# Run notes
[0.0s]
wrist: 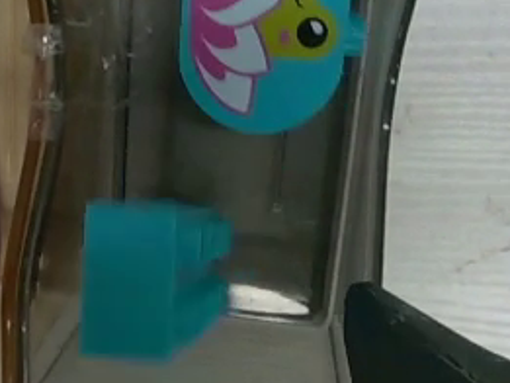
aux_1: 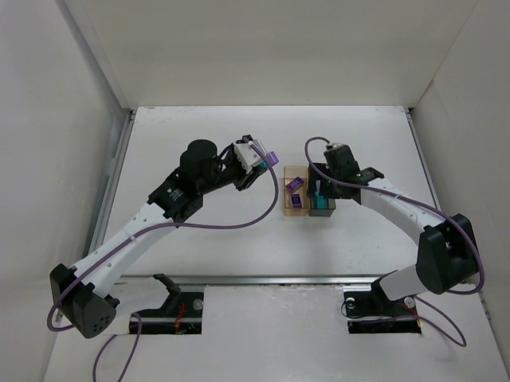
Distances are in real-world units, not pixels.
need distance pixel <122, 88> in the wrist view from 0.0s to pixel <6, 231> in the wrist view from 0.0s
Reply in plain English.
The estimated distance from pixel <6, 231> in the wrist view from 0.0s to pixel <122, 88> in the wrist view from 0.0s is 54 mm.
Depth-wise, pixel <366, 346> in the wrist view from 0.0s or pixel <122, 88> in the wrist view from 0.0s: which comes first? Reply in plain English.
From the camera's viewpoint, the closer of pixel <366, 346> in the wrist view from 0.0s and pixel <122, 88> in the wrist view from 0.0s is pixel <366, 346> in the wrist view from 0.0s.
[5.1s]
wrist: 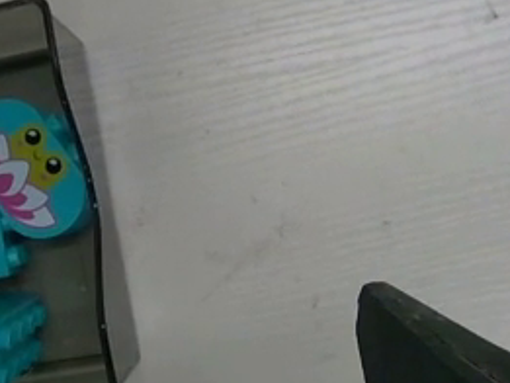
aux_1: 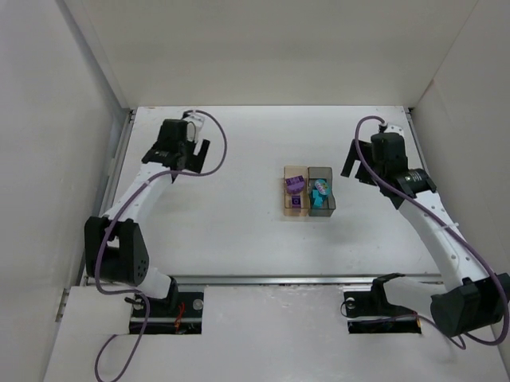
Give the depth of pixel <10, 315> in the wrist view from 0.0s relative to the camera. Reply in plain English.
The estimated depth of pixel <10, 315> in the wrist view from 0.0s from the camera is 170 mm.
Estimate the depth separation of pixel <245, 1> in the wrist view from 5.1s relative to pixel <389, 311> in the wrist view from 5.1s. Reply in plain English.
Pixel <245, 1> in the wrist view from 5.1s is farther from the camera than pixel <389, 311> in the wrist view from 5.1s by 214 mm.
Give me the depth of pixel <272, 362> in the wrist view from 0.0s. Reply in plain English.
The depth of pixel <272, 362> in the wrist view from 0.0s is 214 mm.
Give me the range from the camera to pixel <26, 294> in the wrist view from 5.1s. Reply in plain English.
Pixel <26, 294> in the wrist view from 5.1s is at a depth of 343 mm.
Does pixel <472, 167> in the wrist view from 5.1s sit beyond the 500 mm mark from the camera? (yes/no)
no
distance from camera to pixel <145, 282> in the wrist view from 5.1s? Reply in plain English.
From the lens, pixel <145, 282> in the wrist view from 5.1s is about 348 mm away.
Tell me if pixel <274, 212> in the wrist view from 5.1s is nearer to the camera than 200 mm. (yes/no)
no
